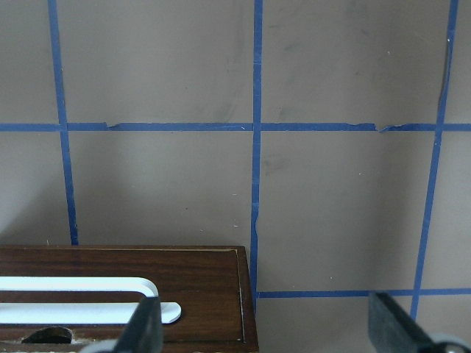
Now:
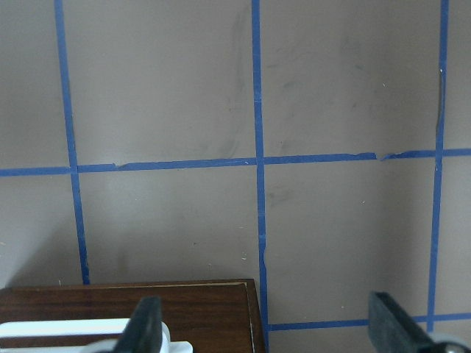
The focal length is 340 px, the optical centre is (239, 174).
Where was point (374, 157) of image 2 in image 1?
[374, 128]
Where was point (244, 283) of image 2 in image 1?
[235, 250]
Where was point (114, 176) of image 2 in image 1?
[105, 135]
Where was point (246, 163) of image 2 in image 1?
[243, 129]
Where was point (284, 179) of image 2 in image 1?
[280, 146]
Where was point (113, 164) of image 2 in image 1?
[105, 123]
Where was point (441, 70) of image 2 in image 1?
[448, 40]
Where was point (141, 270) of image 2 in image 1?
[131, 233]
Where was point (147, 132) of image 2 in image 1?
[141, 91]
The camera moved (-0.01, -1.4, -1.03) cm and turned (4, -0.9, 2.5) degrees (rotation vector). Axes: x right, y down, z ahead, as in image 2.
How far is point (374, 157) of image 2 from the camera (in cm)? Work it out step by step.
In image 1: (374, 128)
Lens distortion: small
With the camera's turn undone = (374, 128) rotated by (-4, 0.9, -2.5) degrees = (378, 146)
Shift in y = 146 − 157 = -11 px
Pixels from centre = 146 − 174 = -28 px
Depth = (focal length × move down − pixels from centre × move ahead) / shift = (340 × (-1.4) − (-28) × (-1.03)) / (-11) = (-476 − 28.84) / (-11) = -504.84 / (-11) = 45.9 cm
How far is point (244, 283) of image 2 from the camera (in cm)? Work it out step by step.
In image 1: (235, 250)
Lens distortion: small
With the camera's turn undone = (235, 250) rotated by (-4, 0.9, -2.5) degrees = (244, 275)
Shift in y = 275 − 283 = -8 px, too small to triangulate
Depth ≈ 46.3 cm
